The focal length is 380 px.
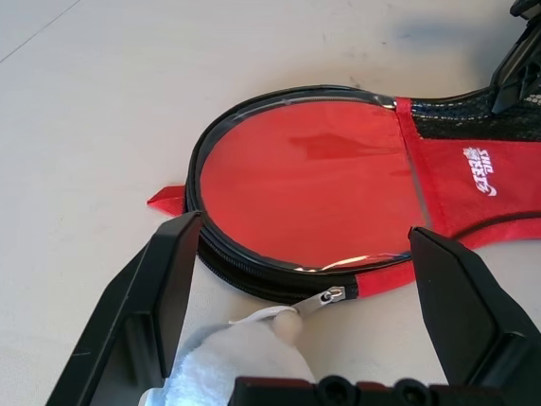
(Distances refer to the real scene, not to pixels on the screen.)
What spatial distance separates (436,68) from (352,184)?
6.54 inches

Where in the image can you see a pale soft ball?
[222, 363]

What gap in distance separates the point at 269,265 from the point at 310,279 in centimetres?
2.5

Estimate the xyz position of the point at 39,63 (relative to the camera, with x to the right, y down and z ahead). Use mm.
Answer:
(-232, -140, 380)

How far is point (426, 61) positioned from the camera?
13.47 inches

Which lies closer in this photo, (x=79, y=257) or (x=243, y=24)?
(x=79, y=257)

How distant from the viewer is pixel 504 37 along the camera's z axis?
358 millimetres

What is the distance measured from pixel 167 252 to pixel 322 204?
16.1 centimetres

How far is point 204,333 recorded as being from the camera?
21.7 centimetres

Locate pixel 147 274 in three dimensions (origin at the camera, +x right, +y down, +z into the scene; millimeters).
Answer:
(-29, 17, 88)

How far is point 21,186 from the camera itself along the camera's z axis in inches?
11.34

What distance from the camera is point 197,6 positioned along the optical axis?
41.0cm

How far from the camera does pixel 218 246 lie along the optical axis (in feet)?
0.747

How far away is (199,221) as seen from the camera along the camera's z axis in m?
0.124

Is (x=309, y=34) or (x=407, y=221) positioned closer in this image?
(x=407, y=221)

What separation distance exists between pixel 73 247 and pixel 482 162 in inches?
10.89

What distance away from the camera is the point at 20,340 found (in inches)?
8.54
